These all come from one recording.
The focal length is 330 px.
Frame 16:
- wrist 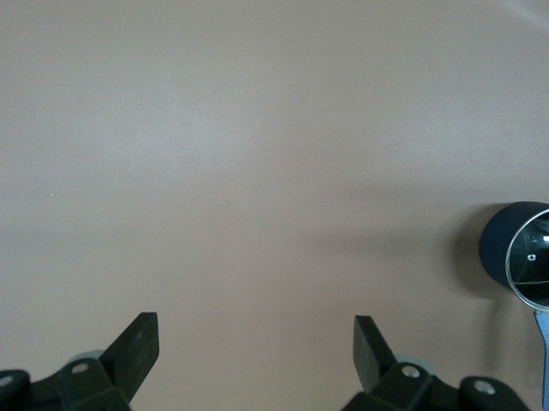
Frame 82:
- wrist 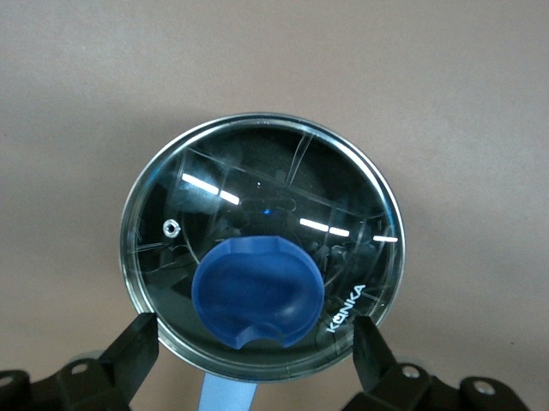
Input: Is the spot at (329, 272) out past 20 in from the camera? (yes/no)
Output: No.
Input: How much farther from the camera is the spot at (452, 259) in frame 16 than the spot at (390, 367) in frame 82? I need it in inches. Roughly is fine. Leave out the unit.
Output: 19
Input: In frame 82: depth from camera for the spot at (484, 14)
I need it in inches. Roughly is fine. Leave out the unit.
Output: 10
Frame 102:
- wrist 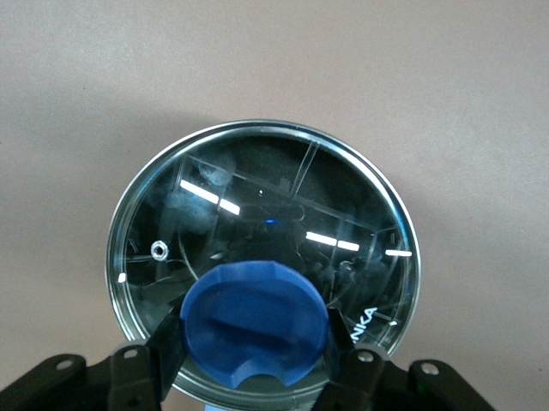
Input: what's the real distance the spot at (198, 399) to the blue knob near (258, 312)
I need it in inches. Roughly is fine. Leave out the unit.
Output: 4
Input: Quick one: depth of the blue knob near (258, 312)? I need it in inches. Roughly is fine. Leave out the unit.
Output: 5
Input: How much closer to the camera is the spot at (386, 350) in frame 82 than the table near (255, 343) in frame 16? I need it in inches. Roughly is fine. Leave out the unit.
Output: 20
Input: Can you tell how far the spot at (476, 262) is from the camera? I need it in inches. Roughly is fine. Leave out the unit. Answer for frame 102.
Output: 10
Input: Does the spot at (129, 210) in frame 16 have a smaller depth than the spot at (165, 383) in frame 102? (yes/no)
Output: No.
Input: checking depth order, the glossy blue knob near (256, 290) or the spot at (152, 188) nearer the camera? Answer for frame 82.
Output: glossy blue knob near (256, 290)
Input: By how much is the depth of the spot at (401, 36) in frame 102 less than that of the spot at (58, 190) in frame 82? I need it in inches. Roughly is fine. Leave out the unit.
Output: 2
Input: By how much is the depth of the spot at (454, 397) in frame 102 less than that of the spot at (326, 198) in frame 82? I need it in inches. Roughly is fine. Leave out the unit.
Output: 4
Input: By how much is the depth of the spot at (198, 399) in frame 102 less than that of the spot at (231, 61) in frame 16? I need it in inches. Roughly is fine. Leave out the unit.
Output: 15
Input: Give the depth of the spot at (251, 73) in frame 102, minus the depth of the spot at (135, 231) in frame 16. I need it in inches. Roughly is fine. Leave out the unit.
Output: -15
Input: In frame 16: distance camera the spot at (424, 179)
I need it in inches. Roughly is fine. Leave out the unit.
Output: 23
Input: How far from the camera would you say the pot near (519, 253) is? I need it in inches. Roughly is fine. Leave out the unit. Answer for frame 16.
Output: 22
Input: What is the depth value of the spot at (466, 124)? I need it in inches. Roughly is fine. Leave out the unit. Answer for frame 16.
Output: 22
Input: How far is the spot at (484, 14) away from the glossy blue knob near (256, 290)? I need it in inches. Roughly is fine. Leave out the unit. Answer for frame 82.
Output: 10
